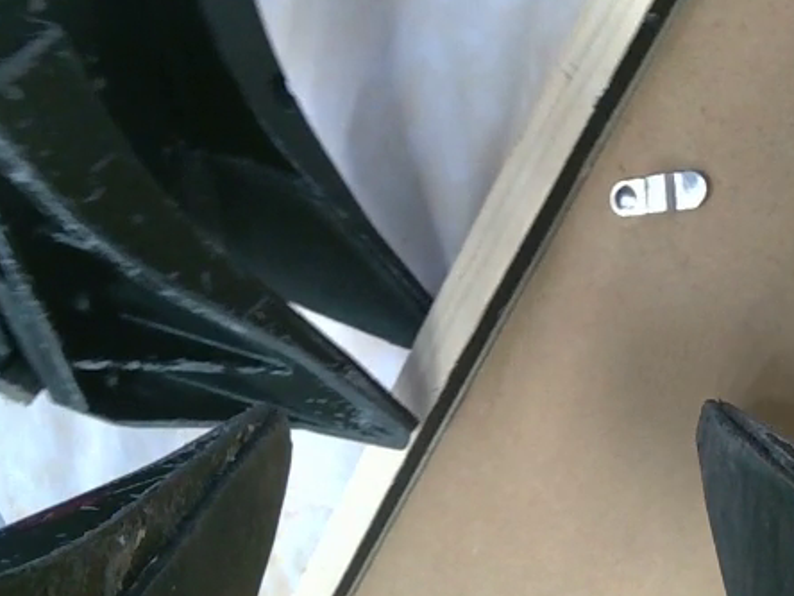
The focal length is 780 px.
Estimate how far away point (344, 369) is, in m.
0.185
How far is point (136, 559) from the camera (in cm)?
8.7
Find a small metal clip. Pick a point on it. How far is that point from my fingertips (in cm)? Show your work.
Where the fingertips would meet: at (493, 418), depth ≈ 14.9 cm
Small metal clip: at (673, 190), depth ≈ 16.0 cm
Ahead = object depth − fingertip depth = 16.0 − 14.9 = 1.1 cm
Right of the fingertips ≈ 3.7 cm
Down from the fingertips ≈ -4.5 cm
Distance = √(ahead² + right² + down²) = √(1.1² + 3.7² + (-4.5)²) = 5.9 cm
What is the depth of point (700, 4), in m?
0.153
